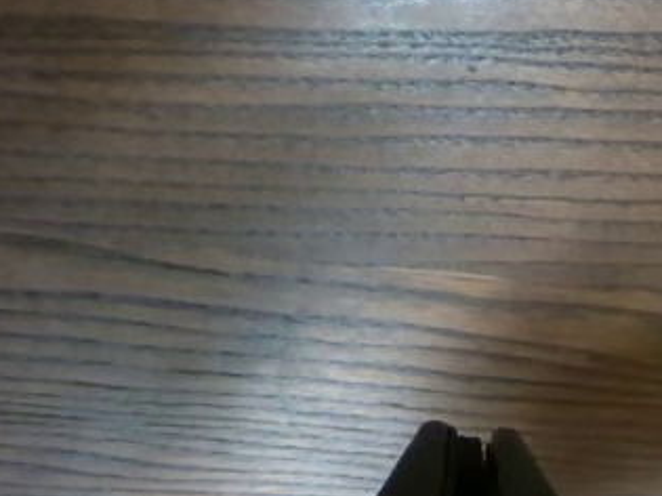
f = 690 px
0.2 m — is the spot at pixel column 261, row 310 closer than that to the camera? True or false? true
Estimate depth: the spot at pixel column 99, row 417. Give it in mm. about 177 mm
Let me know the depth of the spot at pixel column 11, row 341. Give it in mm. about 167 mm
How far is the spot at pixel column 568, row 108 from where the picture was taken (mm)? about 151 mm
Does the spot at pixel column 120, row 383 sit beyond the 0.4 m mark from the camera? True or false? false
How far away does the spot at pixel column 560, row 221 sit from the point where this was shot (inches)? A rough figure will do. about 6 in
